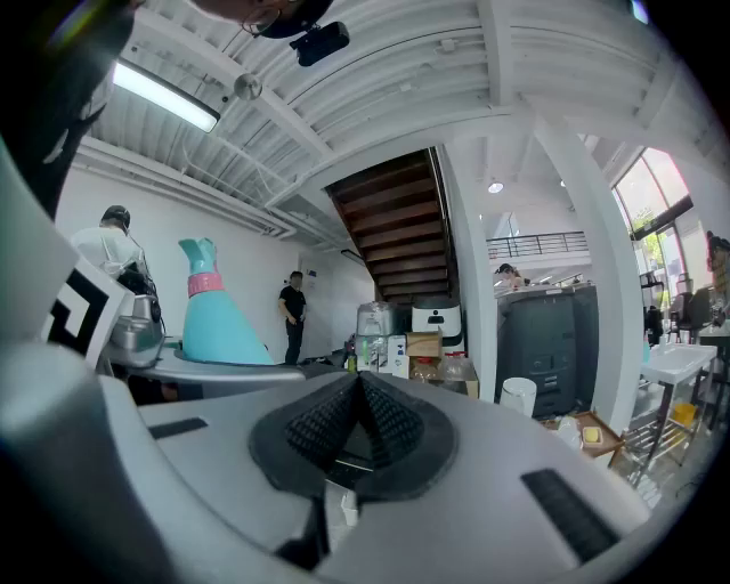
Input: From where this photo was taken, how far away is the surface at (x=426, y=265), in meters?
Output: ~2.33 m.
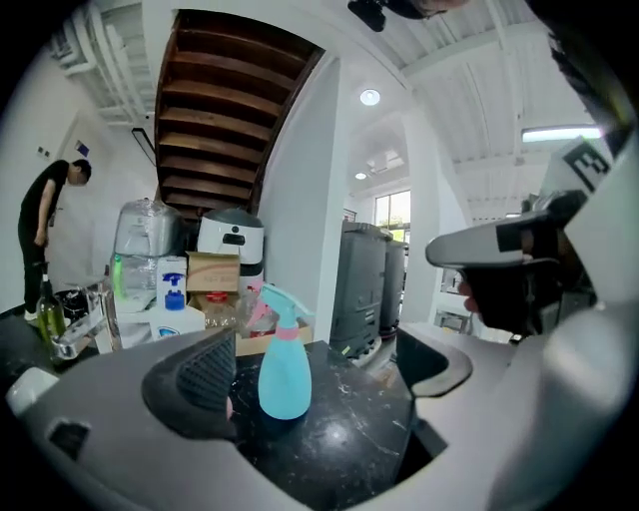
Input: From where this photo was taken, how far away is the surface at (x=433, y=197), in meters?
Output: ~0.90 m.
